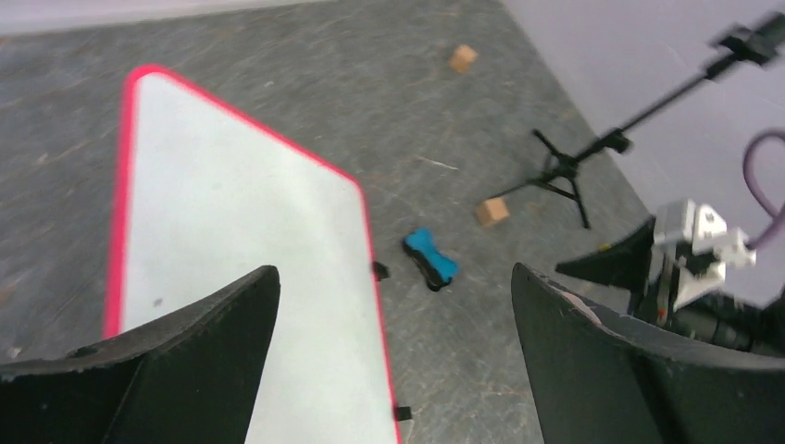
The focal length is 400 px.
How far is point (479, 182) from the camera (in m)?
0.60
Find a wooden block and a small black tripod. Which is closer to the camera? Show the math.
Wooden block: at (492, 212), depth ≈ 55.1 cm
Small black tripod: at (751, 45), depth ≈ 37.3 cm
Compare the depths: 37.3 < 55.1
Closer: small black tripod
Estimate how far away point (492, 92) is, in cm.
69.1
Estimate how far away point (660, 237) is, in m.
0.30
